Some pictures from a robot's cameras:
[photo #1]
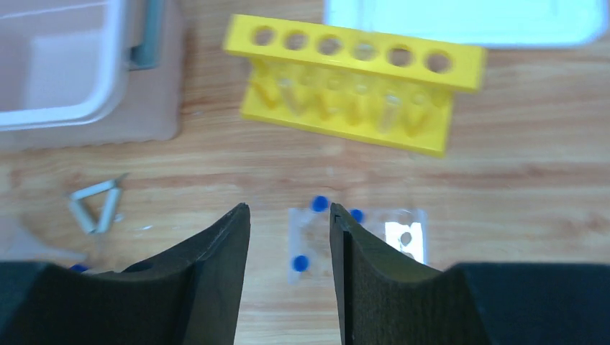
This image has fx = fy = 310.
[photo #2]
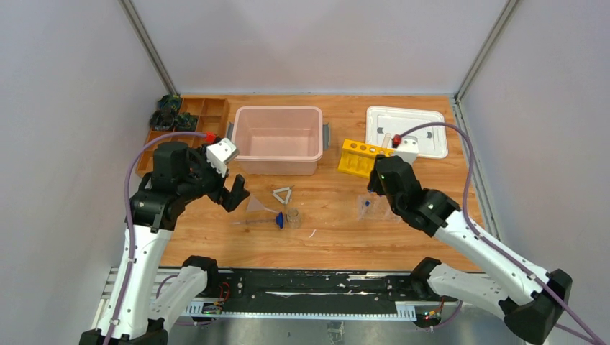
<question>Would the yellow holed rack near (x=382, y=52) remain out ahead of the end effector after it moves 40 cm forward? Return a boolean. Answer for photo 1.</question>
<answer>False</answer>
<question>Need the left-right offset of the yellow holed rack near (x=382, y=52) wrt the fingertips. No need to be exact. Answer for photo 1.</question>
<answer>8 cm right</answer>
